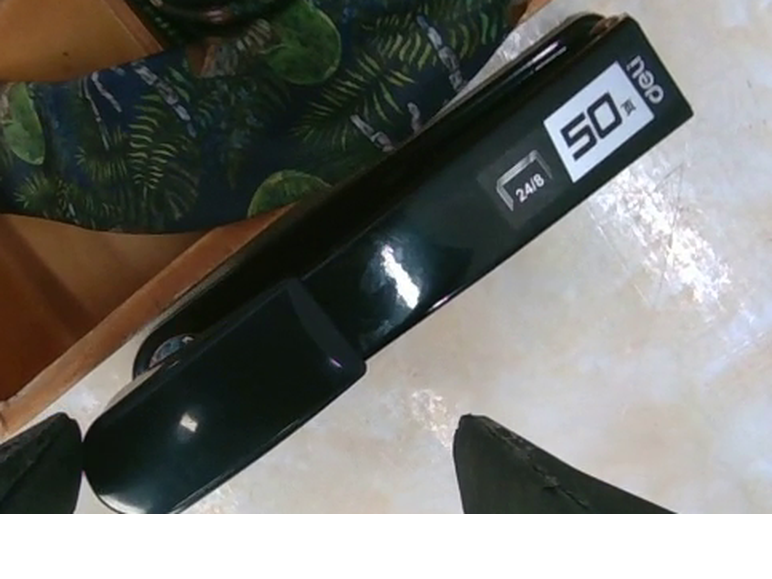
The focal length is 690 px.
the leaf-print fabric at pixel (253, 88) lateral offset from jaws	0.1 in left
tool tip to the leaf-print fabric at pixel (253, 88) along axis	1.4 in
